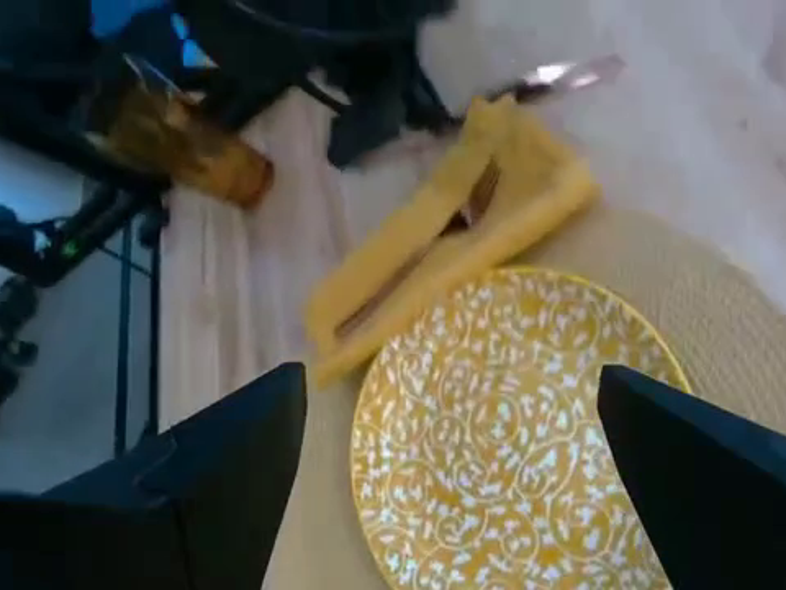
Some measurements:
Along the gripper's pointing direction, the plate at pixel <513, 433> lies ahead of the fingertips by 18 cm.
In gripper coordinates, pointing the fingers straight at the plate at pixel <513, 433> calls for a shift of 5 cm to the right and 13 cm down.
